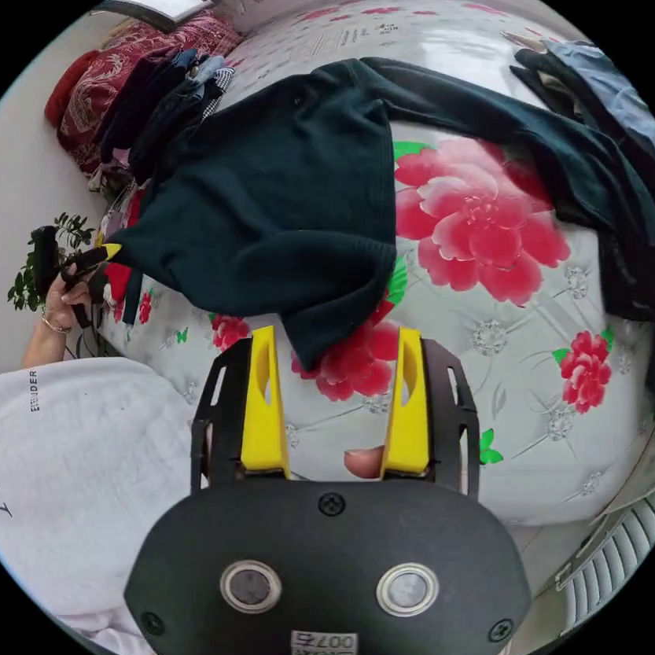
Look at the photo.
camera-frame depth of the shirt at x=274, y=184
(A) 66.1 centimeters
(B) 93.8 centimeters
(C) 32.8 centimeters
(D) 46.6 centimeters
(C) 32.8 centimeters
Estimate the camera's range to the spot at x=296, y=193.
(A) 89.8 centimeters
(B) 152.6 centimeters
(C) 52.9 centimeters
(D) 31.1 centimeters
(D) 31.1 centimeters
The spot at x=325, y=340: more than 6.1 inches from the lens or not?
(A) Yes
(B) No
(A) Yes
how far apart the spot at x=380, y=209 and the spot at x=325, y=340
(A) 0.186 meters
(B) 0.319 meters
(A) 0.186 meters
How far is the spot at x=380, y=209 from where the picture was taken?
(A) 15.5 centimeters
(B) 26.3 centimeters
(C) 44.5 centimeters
(B) 26.3 centimeters
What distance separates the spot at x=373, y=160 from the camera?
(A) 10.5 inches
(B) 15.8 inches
(A) 10.5 inches
